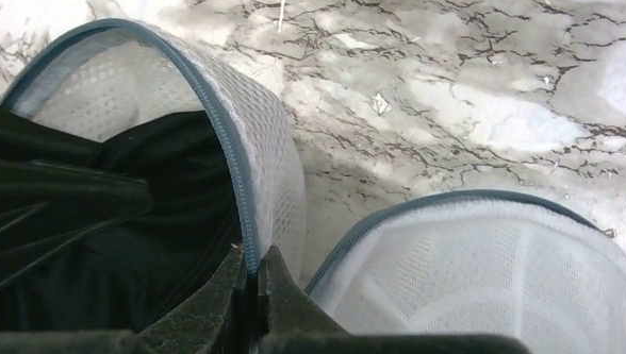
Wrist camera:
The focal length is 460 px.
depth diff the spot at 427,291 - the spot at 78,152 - 5.7 centimetres.
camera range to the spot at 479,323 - 20.0 centimetres.
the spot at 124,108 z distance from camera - 17.6 centimetres.
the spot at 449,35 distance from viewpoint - 22.6 centimetres.
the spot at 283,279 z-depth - 10.9 centimetres.
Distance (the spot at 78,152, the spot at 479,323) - 17.5 centimetres.
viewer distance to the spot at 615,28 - 20.4 centimetres.
